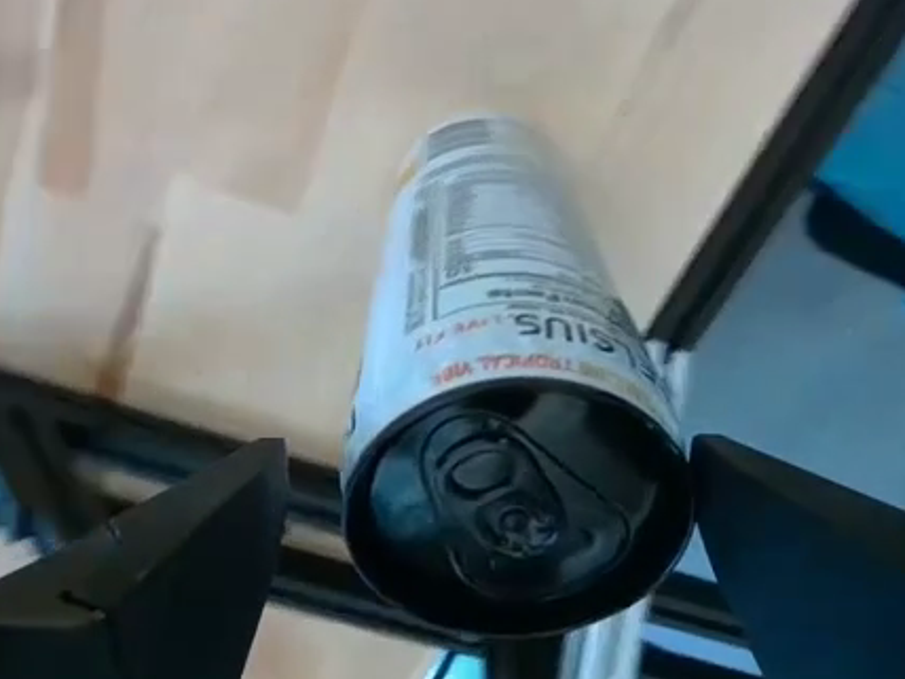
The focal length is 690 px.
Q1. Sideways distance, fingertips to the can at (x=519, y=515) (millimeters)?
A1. Something like 4 mm to the right.

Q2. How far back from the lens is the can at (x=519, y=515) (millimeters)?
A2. I'd say 107 mm.

